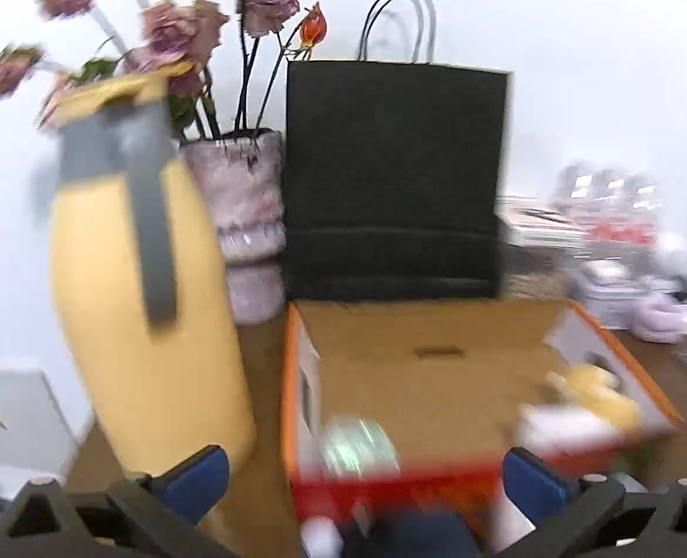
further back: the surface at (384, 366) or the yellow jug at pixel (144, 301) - The surface at (384, 366)
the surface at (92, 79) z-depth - 0.36 meters
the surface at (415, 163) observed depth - 0.48 meters
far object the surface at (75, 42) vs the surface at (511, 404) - The surface at (75, 42)
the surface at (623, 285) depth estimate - 0.53 meters
